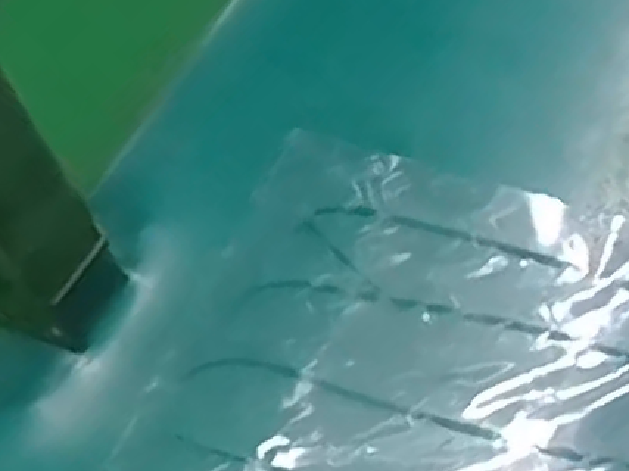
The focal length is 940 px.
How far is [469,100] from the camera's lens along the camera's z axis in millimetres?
451

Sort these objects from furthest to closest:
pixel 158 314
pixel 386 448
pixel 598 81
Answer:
pixel 598 81 > pixel 158 314 > pixel 386 448

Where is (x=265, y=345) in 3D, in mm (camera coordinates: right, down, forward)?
(-19, 45, 387)

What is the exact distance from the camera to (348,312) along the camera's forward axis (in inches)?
15.43

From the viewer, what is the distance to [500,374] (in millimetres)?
369

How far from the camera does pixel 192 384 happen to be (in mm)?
381

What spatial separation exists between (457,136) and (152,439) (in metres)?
0.192

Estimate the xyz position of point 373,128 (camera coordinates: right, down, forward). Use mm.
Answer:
(29, -50, 448)

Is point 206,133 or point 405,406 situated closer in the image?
point 405,406

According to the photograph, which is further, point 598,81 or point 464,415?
point 598,81

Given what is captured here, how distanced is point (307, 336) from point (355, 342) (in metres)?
0.020

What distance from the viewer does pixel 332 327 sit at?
1.273 ft

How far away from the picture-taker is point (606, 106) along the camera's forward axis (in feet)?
1.449

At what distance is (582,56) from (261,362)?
0.224 metres

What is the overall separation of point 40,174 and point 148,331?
8.1 cm

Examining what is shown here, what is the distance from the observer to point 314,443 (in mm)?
361

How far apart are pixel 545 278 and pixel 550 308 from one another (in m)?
0.014

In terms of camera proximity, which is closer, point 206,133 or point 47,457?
point 47,457

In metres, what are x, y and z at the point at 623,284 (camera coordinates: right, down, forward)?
(0.130, 0.020, 0.383)

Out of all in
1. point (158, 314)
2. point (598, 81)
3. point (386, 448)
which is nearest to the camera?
point (386, 448)

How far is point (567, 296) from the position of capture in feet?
1.262

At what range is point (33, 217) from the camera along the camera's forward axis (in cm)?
35.1
